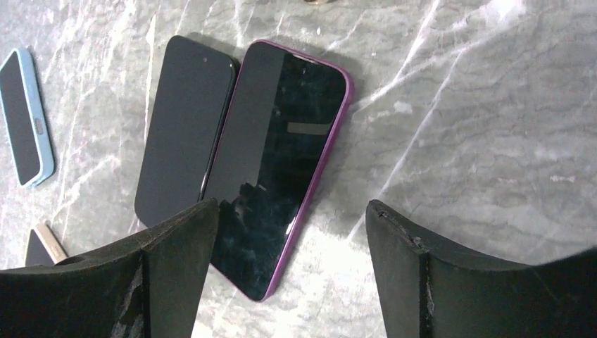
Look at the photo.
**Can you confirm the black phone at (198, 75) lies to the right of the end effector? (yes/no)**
no

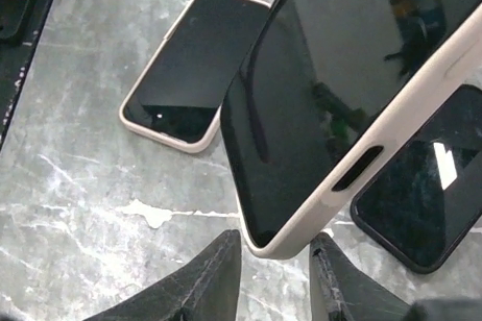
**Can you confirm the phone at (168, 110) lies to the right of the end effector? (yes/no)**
no

